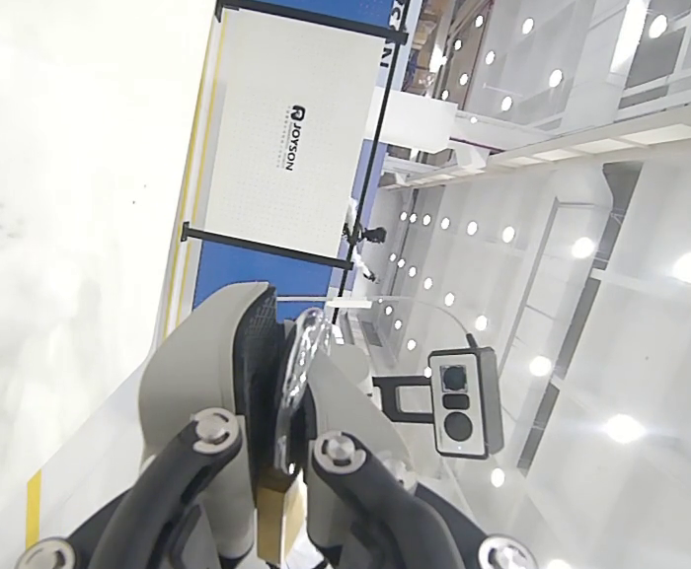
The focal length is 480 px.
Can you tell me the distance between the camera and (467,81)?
12662 millimetres

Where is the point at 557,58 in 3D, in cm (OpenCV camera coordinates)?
(435.7, -465.8, 1057.9)

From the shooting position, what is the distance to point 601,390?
29.828ft

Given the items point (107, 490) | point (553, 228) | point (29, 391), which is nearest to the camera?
point (29, 391)

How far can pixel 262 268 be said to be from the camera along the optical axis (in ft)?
11.239

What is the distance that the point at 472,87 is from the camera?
1213.4 centimetres

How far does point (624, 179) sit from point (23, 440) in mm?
11289

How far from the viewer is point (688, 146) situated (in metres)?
8.895

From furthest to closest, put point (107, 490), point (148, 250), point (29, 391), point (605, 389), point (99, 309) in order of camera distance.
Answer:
1. point (605, 389)
2. point (107, 490)
3. point (148, 250)
4. point (99, 309)
5. point (29, 391)

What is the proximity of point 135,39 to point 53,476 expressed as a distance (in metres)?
2.302

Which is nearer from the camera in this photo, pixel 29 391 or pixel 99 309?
pixel 29 391

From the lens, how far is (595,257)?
983.3cm

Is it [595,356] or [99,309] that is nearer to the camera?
[99,309]

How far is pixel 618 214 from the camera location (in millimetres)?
9806

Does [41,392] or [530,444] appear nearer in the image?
[41,392]

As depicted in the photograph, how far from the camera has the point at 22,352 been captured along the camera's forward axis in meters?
0.340

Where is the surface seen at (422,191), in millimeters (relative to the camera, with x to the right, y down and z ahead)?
(1881, -2290, 12330)

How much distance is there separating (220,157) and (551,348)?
852.9 cm

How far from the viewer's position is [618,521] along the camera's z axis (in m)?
7.738

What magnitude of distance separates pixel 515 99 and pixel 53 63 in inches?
483.67

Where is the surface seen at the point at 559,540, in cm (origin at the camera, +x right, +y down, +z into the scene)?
(372.9, 444.0, 809.1)

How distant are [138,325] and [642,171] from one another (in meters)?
11.004

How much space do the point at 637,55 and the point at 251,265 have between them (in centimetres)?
944.4
